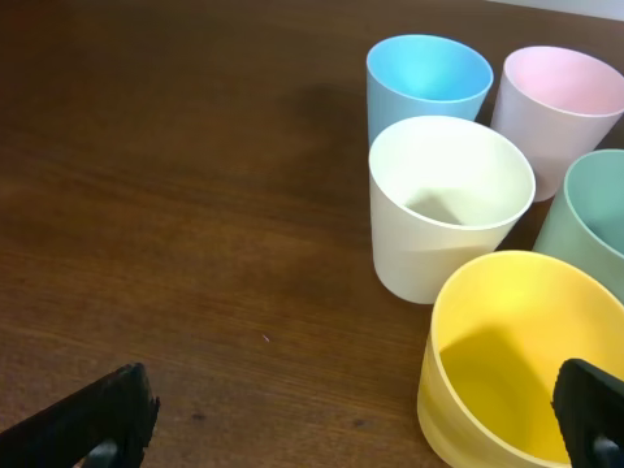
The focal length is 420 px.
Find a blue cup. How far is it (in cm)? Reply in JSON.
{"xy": [428, 73], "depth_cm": 28.5}
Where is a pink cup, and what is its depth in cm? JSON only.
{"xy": [584, 89], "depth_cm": 27.7}
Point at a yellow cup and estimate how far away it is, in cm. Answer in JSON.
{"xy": [527, 313], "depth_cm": 18.4}
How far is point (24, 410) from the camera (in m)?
0.197
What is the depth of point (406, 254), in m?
0.200
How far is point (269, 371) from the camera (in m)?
0.216
